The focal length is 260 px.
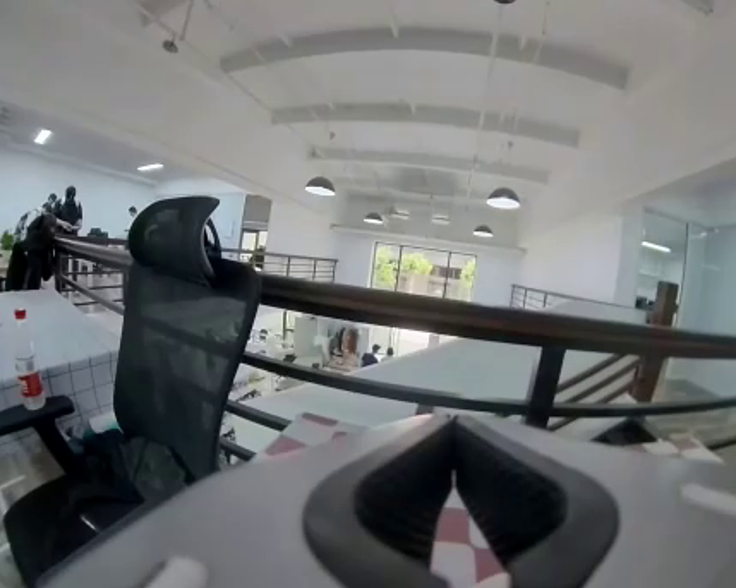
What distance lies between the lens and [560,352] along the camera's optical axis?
44.6cm

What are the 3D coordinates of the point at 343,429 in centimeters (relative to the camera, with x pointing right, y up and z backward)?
(-5.9, -27.6, -51.4)

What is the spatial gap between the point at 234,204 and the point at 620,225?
6936 mm

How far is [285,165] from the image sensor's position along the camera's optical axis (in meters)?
5.03

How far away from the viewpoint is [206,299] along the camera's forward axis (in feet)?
1.69

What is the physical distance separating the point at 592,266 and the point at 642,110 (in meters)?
2.16

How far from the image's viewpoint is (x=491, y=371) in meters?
1.82

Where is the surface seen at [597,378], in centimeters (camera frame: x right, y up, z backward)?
(189.4, -75.9, -158.4)

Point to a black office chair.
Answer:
(174, 345)

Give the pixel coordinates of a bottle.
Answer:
(24,364)

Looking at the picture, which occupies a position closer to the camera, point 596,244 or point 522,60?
point 522,60

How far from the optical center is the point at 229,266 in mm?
508

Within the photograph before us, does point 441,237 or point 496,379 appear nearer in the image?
point 496,379

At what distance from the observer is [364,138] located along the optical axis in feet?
15.27

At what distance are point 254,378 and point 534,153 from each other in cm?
739.3

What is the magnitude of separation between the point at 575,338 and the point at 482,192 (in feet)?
18.19

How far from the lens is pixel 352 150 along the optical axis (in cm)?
526.0

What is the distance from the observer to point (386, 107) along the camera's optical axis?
3.74 meters

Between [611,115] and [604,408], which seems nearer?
[604,408]
